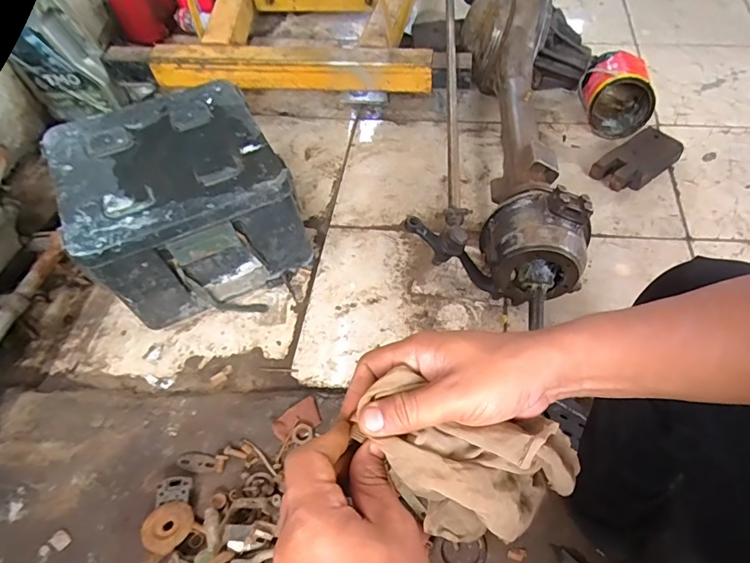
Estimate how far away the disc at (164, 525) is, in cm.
68.5
